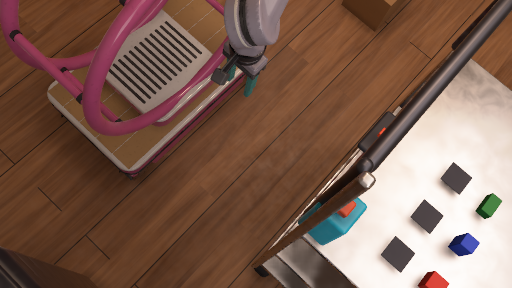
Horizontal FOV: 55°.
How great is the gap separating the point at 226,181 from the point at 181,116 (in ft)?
1.140

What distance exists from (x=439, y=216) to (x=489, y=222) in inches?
5.42

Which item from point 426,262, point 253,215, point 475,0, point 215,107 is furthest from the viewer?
point 475,0

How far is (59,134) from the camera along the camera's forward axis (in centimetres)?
206.5

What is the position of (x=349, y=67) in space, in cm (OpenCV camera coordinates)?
(45.0, -36.8, 234.4)

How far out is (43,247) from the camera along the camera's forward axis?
75.23 inches

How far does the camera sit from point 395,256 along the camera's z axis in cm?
111.3

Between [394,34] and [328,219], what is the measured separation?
1.738 metres

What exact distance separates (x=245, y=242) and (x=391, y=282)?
3.190 feet

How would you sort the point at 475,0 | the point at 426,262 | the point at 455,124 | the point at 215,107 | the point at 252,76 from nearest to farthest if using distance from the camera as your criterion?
1. the point at 252,76
2. the point at 426,262
3. the point at 455,124
4. the point at 215,107
5. the point at 475,0

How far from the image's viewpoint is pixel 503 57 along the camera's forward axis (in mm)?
2472

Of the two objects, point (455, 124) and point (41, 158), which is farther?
point (41, 158)

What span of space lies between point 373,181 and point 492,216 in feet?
2.169

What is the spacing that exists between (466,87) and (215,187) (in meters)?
1.116

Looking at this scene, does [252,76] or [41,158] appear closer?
[252,76]

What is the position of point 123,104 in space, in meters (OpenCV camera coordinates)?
(-0.528, -0.157, 1.941)

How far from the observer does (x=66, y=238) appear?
193.2 cm

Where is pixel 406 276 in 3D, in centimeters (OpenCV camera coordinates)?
(34.6, 30.4, 111.9)

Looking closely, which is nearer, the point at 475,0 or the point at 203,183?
the point at 203,183

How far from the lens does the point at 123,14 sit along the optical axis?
1.181 metres

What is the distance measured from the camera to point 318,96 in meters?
2.273

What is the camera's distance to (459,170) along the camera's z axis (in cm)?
120.3

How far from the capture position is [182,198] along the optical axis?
2040 millimetres
